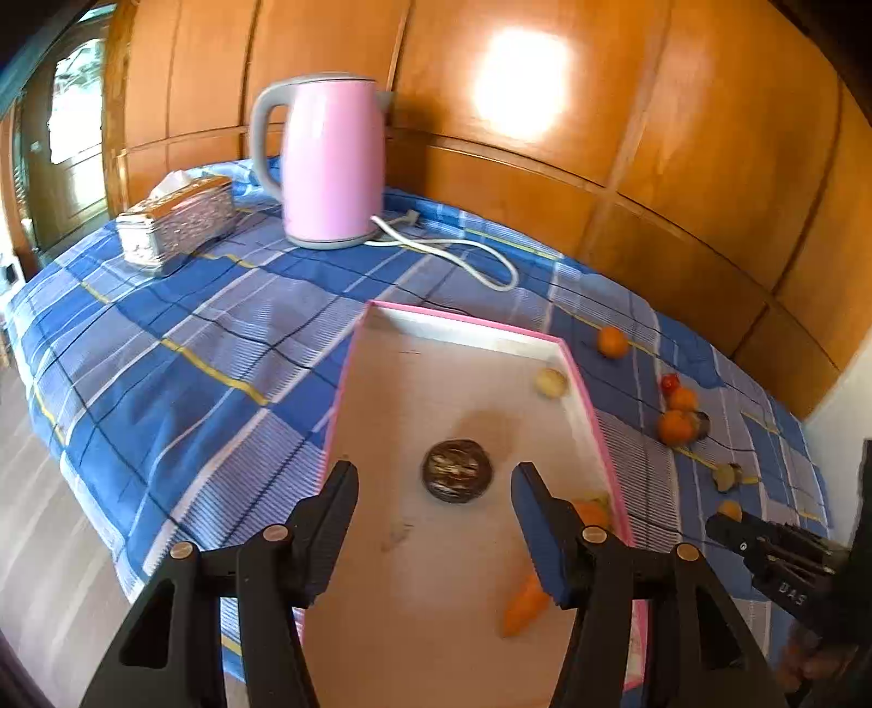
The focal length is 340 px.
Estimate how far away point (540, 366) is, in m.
0.31
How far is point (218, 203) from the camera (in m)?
0.37
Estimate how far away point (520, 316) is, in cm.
37.2
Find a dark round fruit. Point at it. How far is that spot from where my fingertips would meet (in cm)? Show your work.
Where the fingertips would meet: pixel (432, 465), depth: about 13.1 cm
Dark round fruit: pixel (456, 470), depth: about 19.0 cm
Forward = object depth - fingertip depth = 19.0 - 13.1 = 5.9 cm
Right of the fingertips: about 1.4 cm
Down from the fingertips: about 1.8 cm
Distance = sqrt(forward^2 + right^2 + down^2) = sqrt(5.9^2 + 1.4^2 + 1.8^2) = 6.3 cm
